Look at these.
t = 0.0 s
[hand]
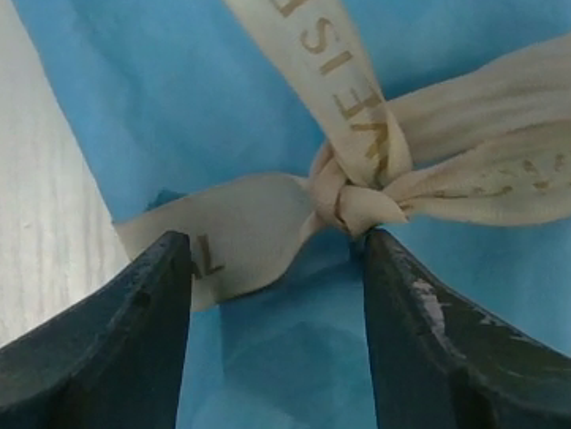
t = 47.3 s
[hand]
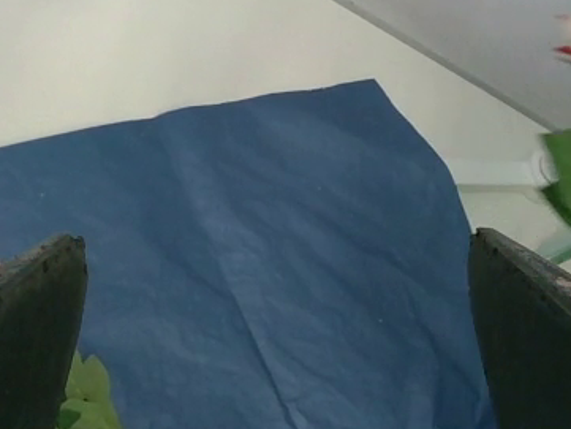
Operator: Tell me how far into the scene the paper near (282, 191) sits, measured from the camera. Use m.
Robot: 0.610
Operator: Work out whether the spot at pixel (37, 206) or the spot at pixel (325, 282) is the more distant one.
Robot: spot at pixel (325, 282)
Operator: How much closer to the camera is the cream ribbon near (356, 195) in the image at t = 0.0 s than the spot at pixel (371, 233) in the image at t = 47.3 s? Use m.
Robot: 0.493
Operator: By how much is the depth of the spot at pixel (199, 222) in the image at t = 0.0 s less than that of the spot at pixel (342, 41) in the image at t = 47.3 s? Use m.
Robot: 0.579
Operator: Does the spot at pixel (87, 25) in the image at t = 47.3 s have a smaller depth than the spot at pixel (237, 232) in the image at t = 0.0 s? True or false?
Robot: False.
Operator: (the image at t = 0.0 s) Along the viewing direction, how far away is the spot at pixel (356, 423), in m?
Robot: 0.165
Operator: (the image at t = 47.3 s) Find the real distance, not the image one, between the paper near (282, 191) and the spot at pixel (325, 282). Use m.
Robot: 0.089
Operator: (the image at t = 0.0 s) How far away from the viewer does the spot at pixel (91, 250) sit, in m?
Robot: 0.207
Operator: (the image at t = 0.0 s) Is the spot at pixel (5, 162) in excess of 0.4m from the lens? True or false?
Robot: False.
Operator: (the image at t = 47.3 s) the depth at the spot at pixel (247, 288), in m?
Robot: 0.553
